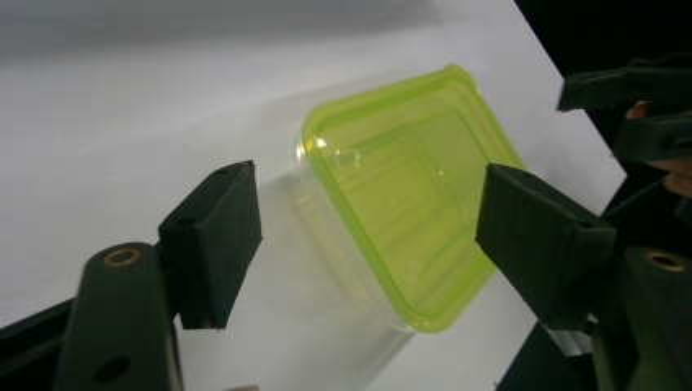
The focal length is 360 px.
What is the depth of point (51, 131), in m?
0.139
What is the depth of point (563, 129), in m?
0.427
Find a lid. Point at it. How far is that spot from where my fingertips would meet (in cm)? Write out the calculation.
Where the fingertips would meet: at (361, 180), depth: about 10.8 cm
Lid: at (408, 191), depth: about 24.0 cm
Ahead = object depth - fingertip depth = 24.0 - 10.8 = 13.2 cm
Right of the fingertips: about 3.8 cm
Down from the fingertips: about 0.2 cm
Distance = sqrt(ahead^2 + right^2 + down^2) = sqrt(13.2^2 + 3.8^2 + 0.2^2) = 13.7 cm
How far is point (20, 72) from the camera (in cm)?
14.0
